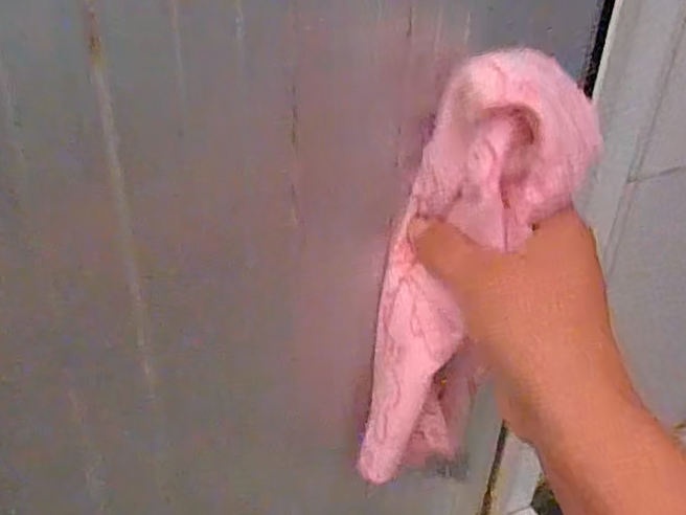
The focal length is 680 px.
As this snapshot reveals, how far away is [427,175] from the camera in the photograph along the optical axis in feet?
0.98

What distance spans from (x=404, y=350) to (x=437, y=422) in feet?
0.18

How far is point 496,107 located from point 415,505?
0.49 m

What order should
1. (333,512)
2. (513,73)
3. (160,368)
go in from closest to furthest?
1. (513,73)
2. (160,368)
3. (333,512)

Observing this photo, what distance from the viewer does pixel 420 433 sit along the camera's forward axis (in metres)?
0.34

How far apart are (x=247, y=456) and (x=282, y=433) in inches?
1.51

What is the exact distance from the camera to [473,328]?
28.4 centimetres

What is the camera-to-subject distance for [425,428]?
0.34 meters

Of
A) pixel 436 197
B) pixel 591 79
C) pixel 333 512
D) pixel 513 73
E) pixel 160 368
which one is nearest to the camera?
pixel 513 73

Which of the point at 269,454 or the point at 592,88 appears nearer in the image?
the point at 592,88

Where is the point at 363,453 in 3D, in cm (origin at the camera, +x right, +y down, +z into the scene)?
(1.0, 9.7, 33.6)

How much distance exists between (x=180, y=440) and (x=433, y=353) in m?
0.29

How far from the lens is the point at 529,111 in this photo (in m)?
0.25

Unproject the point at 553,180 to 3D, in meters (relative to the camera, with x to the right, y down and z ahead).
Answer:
(0.080, -0.029, 0.259)

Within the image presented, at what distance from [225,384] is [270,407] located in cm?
4.7

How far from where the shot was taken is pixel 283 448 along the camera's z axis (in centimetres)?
58.2

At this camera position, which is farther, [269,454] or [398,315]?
[269,454]

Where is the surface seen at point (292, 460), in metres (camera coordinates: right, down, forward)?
(-0.044, 0.174, 0.585)

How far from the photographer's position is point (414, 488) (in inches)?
25.29

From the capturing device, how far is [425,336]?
30.1 cm

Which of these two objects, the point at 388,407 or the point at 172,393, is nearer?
the point at 388,407

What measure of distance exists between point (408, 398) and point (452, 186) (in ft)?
0.32

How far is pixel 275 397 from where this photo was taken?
23.33 inches
